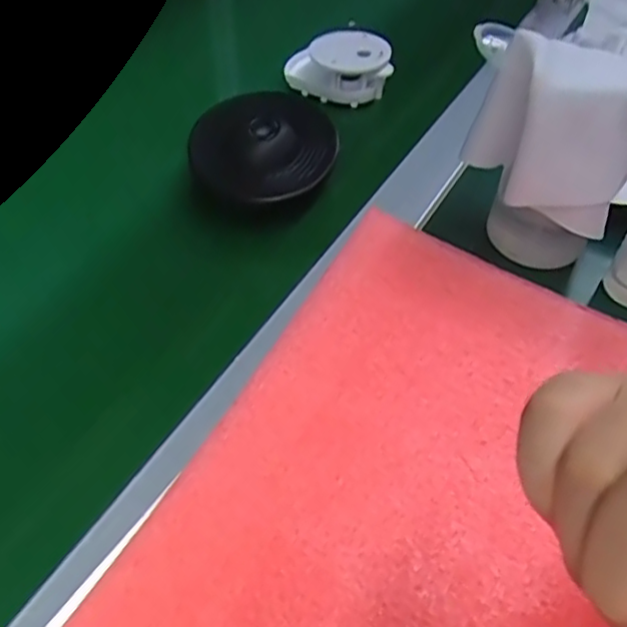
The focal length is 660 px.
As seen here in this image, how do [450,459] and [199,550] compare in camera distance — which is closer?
[199,550]

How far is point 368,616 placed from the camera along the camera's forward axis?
0.830 ft

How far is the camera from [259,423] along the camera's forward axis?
1.001 feet

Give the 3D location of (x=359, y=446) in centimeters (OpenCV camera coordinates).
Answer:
(2.1, 6.1, 30.1)

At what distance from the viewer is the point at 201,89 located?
988mm

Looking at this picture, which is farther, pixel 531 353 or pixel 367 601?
pixel 531 353

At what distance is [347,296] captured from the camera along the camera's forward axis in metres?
0.357

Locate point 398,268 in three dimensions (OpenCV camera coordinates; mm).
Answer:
(48, -25, 370)

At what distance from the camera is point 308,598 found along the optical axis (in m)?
0.256

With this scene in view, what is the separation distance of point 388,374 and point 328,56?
288 mm

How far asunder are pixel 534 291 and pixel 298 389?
15.0 cm

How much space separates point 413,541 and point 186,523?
94mm

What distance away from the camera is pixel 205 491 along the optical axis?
0.281 m

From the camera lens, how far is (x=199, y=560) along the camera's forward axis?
264 mm

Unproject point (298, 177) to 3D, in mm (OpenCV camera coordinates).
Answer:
(-9, -84, 409)

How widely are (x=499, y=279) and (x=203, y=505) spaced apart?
206 mm

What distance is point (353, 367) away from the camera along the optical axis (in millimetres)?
329

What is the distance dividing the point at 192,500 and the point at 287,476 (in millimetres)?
42

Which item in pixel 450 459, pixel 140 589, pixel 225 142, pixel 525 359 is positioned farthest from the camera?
pixel 225 142

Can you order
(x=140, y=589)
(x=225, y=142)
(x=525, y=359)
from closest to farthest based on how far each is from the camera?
(x=140, y=589), (x=525, y=359), (x=225, y=142)

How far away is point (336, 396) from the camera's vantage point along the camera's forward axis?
0.318m

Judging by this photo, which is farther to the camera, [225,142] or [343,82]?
[343,82]

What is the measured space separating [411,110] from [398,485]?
0.928m
